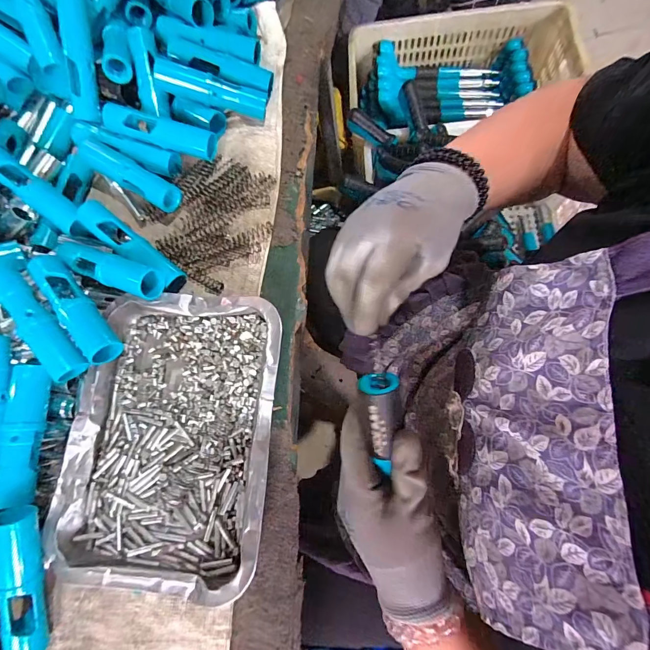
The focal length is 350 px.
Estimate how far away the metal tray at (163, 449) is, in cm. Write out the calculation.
Opposite edges: (189, 295), (143, 591)
Real size ≈ 27.1 cm
Apparent size = √((189 − 143)² + (591 − 295)²) = 300 px
Distance = focal length × real size ÷ apparent size = 350 × 27.1 ÷ 300 = 31.6 cm
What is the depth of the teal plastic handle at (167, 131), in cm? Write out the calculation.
Opposite edges: (101, 113), (217, 149)
Real size ≈ 13.6 cm
Apparent size = √((217 − 101)² + (149 − 113)²) = 121 px
Distance = focal length × real size ÷ apparent size = 350 × 13.6 ÷ 121 = 39.3 cm
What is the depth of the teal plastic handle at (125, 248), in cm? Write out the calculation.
Opposite edges: (79, 205), (181, 288)
Real size ≈ 13.6 cm
Apparent size = √((181 − 79)² + (288 − 205)²) = 132 px
Distance = focal length × real size ÷ apparent size = 350 × 13.6 ÷ 132 = 36.1 cm
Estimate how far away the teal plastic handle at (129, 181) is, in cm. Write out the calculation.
Opposite edges: (77, 145), (180, 205)
Real size ≈ 13.2 cm
Apparent size = √((180 − 77)² + (205 − 145)²) = 119 px
Distance = focal length × real size ÷ apparent size = 350 × 13.2 ÷ 119 = 38.8 cm
